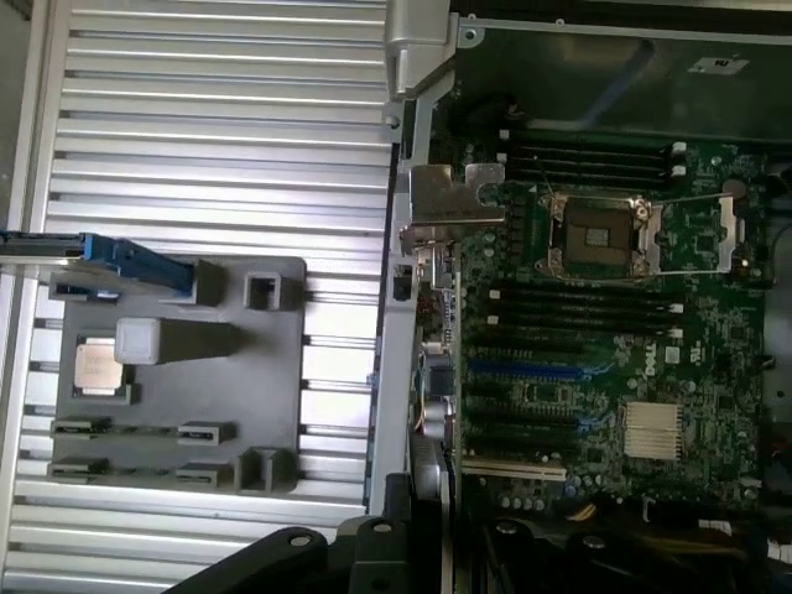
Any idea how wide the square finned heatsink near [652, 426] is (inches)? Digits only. 1.8
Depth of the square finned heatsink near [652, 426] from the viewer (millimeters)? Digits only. 391
